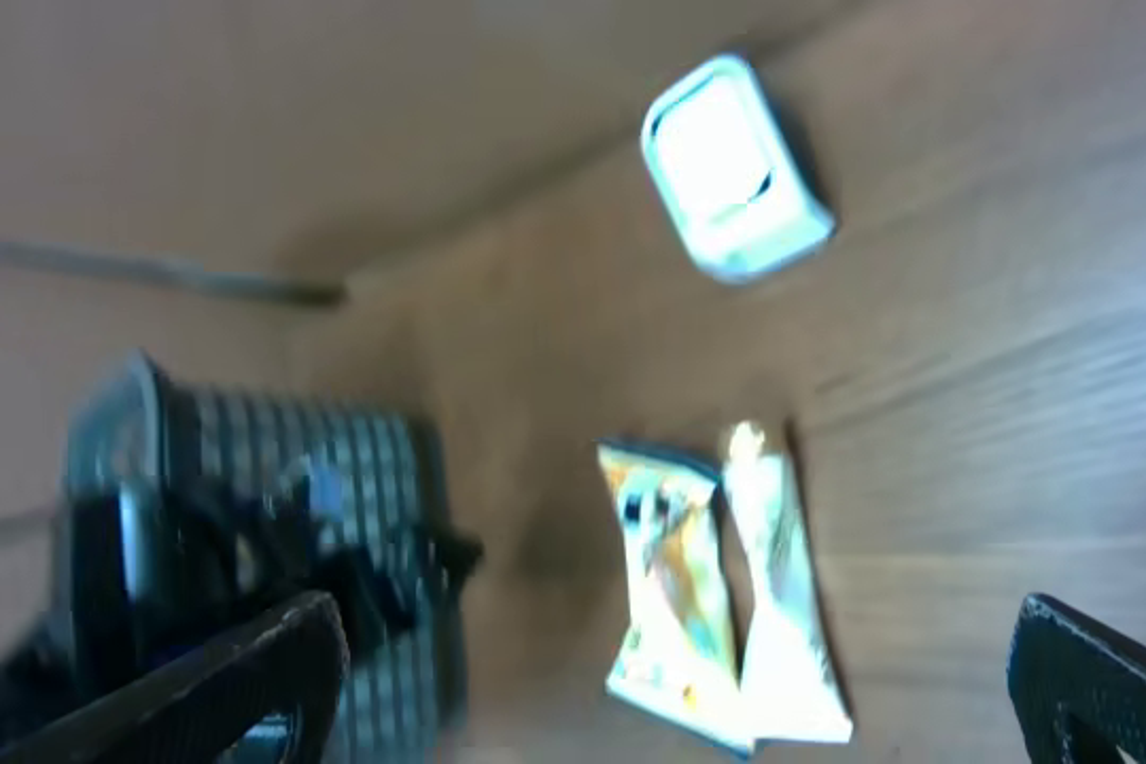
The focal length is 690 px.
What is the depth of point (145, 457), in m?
0.563
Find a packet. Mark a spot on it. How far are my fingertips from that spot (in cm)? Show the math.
Where the fingertips would meet: at (671, 632), depth ≈ 9.5 cm
Packet: at (671, 678), depth ≈ 50.0 cm
Forward = object depth - fingertip depth = 50.0 - 9.5 = 40.5 cm
Right of the fingertips ≈ -0.1 cm
Down from the fingertips ≈ 18.3 cm
Straight-line distance = √(forward² + right² + down²) = √(40.5² + (-0.1)² + 18.3²) = 44.4 cm
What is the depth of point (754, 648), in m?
0.458
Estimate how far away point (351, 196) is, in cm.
68.8
